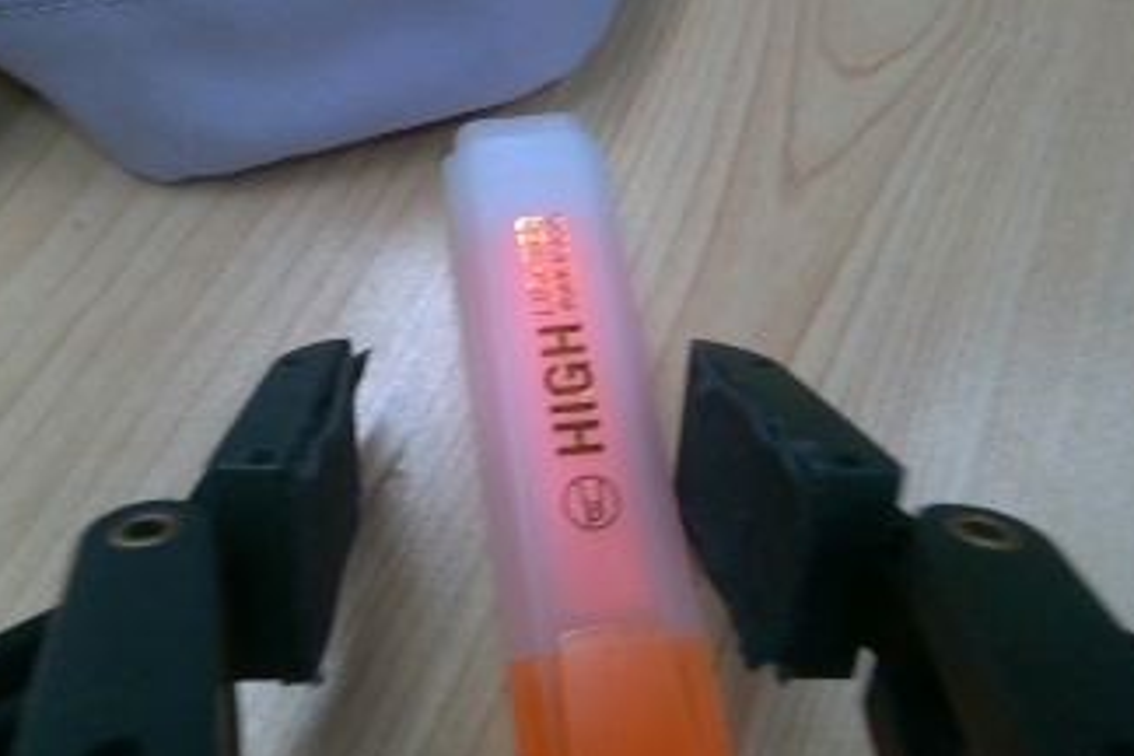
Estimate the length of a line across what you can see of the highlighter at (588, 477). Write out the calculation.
Actual size ≈ 2.3 cm
Edge pixels: (484, 492), (661, 467)
Apparent size = √((661 − 484)² + (492 − 467)²) = 179 px
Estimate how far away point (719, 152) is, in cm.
13.2
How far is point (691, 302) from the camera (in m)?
0.120
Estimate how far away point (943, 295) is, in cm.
12.1
